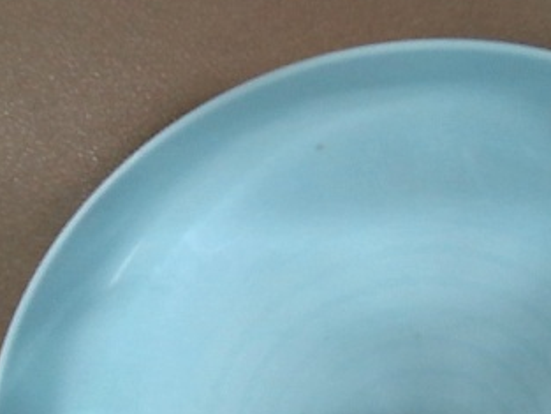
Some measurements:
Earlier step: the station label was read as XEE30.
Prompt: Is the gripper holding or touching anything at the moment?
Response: No gripper is visible in the photo, and nothing is seen being held.

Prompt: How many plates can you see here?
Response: Just one

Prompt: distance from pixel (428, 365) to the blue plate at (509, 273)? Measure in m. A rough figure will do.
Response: Estimated: 0.03 m.

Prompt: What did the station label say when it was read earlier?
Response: XEE30

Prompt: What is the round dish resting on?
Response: The round dish is resting on a brown surface.

